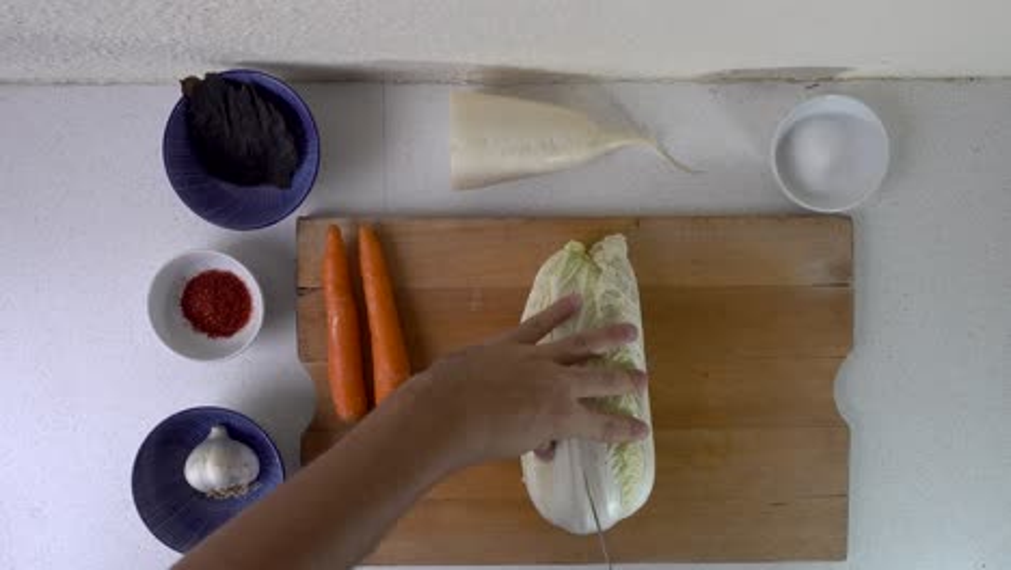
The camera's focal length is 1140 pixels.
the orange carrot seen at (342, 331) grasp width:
1.2 inches.
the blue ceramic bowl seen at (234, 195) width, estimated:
6.2 inches.
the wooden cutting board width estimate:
13.7 inches.
